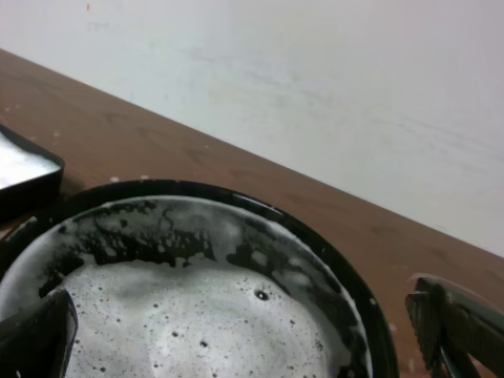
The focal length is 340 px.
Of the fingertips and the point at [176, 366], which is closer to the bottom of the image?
the point at [176, 366]
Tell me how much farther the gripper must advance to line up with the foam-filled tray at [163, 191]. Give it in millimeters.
332 mm
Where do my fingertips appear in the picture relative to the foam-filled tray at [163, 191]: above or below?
below
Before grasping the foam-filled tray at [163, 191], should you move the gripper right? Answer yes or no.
no
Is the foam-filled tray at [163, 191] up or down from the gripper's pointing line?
down
